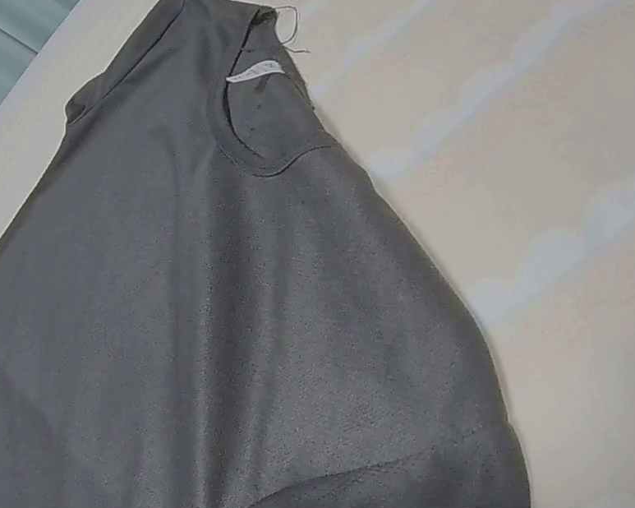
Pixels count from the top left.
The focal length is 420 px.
### How far does the camera sit from the point at x=489, y=507?
Options: 4.2 in | 2.4 in
4.2 in

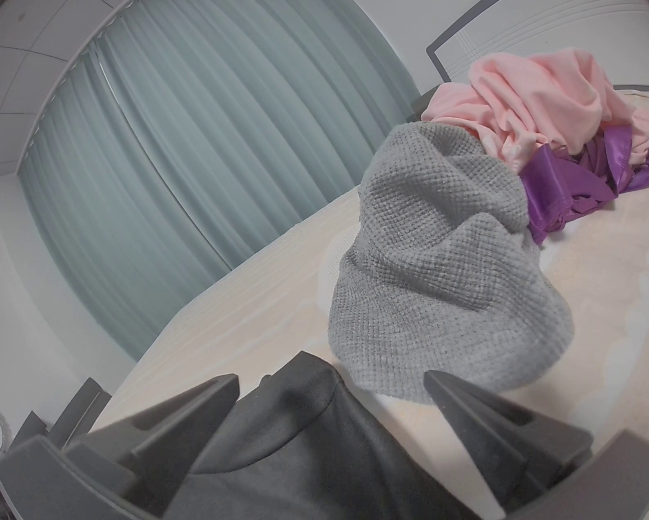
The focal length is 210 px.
### How far does the camera sit from the point at x=399, y=87?
Options: 44.9 in | 87.1 in | 23.1 in
44.9 in

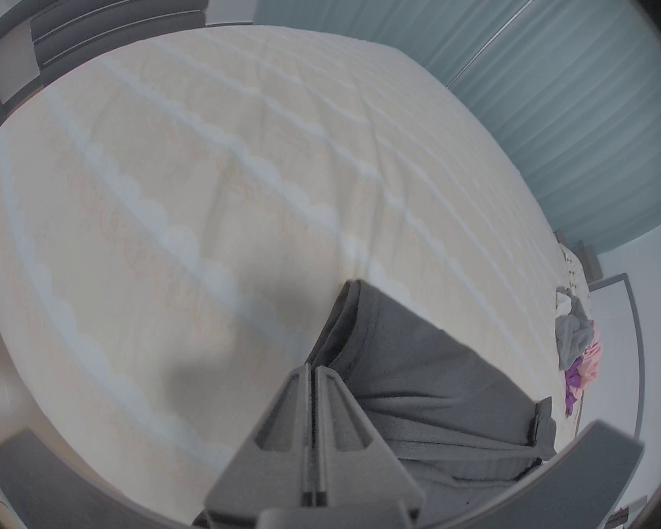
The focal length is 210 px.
### How far does the camera sit from the point at x=343, y=259?
Options: 5.4 in | 3.7 in
5.4 in

